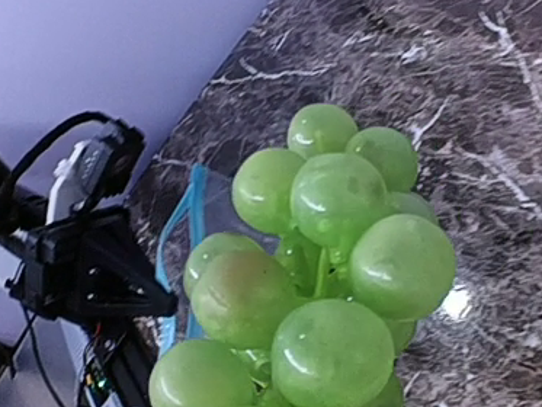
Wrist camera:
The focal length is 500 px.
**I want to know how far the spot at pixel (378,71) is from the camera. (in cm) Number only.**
55.9

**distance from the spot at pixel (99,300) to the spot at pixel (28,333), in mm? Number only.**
618

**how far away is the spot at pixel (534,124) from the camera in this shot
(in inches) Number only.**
15.2

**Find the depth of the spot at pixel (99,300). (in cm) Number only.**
34.7

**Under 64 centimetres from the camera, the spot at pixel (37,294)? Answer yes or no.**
yes

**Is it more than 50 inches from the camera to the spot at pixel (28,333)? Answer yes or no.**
no

